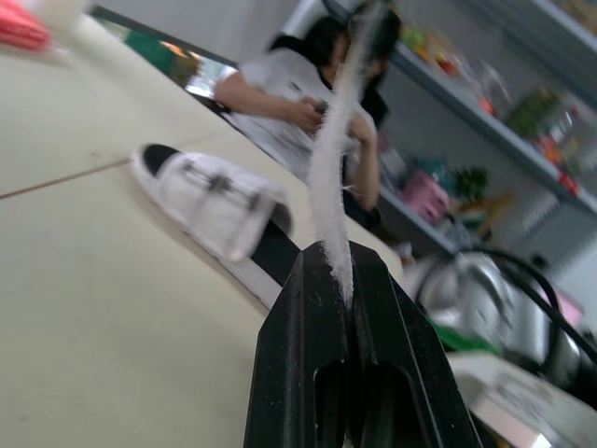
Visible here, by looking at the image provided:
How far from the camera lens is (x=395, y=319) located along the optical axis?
64 millimetres

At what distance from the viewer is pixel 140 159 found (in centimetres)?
33.8

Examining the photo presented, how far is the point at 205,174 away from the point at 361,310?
27.6cm

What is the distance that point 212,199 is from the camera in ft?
1.024

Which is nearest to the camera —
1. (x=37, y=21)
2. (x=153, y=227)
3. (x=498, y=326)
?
(x=498, y=326)

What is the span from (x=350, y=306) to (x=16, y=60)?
443 millimetres

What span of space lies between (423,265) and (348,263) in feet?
0.636

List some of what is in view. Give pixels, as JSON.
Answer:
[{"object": "strap", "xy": [331, 178]}, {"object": "seated person", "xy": [308, 112]}]

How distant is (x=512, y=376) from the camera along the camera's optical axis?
0.143 m

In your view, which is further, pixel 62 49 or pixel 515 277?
pixel 62 49

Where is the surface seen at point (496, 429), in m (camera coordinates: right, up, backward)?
(0.067, -0.070, -0.123)

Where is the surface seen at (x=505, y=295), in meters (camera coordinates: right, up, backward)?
(0.119, -0.041, -0.212)

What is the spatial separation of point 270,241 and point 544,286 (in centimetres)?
22.2

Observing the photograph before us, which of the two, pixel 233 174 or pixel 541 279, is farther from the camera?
pixel 233 174

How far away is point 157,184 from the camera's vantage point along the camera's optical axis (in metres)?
0.325

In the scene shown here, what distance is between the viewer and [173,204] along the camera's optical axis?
0.320 m

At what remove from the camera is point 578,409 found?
0.134 m

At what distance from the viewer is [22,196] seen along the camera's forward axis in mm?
236
